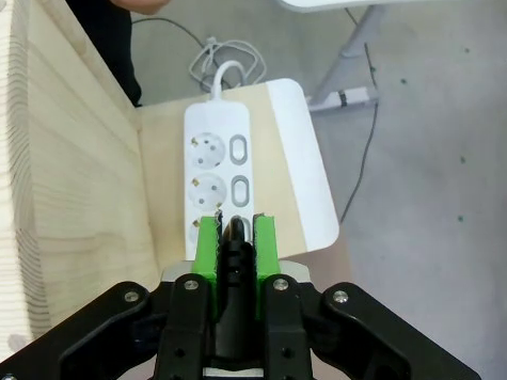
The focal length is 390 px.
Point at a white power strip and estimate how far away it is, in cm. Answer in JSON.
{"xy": [218, 158], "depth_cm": 38.7}
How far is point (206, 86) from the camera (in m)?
1.516
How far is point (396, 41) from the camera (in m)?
1.532
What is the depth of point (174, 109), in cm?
44.0
